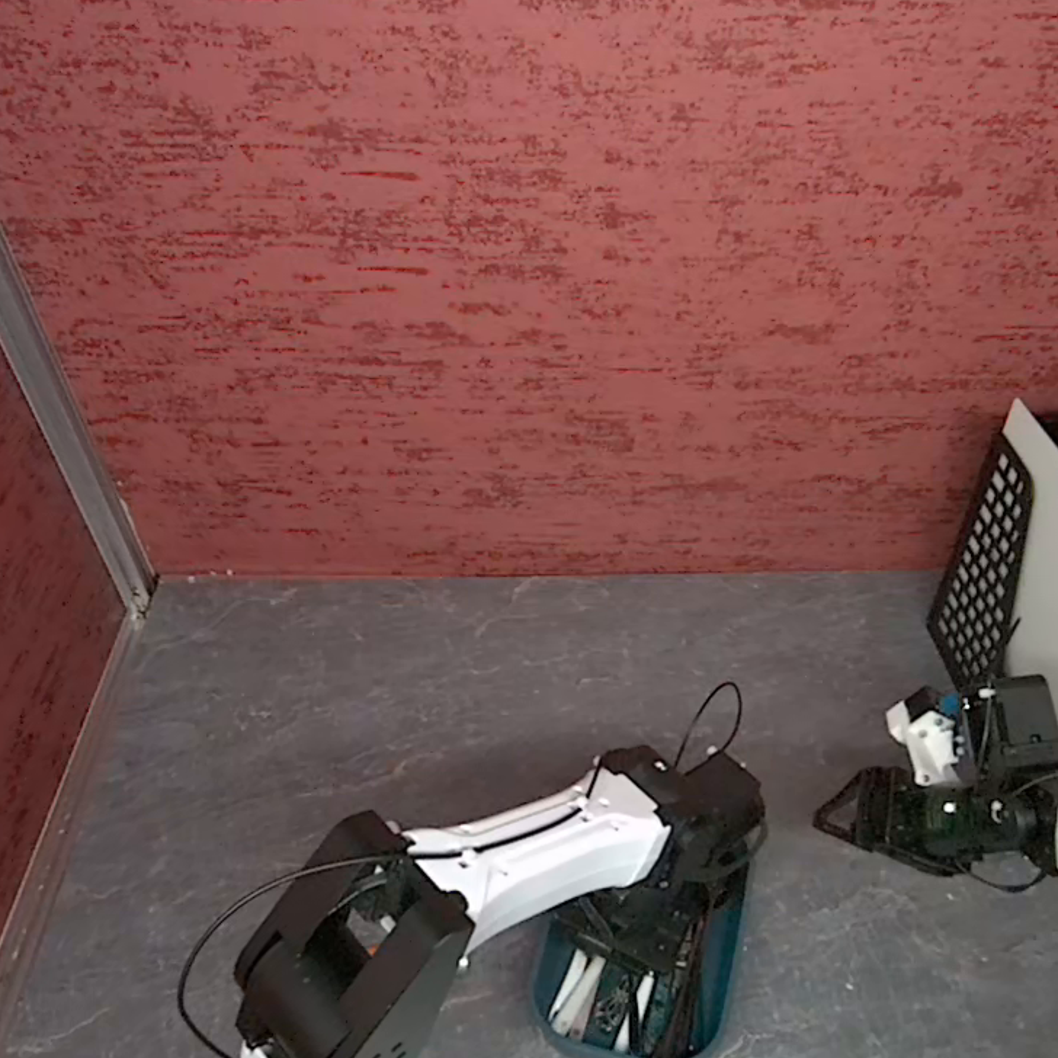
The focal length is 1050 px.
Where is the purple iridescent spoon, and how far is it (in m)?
(714, 885), 0.936 m
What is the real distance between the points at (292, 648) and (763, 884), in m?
0.573
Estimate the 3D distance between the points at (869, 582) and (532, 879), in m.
0.786
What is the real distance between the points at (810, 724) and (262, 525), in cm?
65.6
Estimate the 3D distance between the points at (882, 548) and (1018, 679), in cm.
50.5
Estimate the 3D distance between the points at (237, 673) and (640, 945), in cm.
58.0
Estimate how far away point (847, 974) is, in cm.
93.5
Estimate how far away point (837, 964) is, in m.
0.938
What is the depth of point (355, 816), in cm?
54.8
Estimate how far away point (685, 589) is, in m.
1.233
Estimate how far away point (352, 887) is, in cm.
53.0
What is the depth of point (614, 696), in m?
1.135
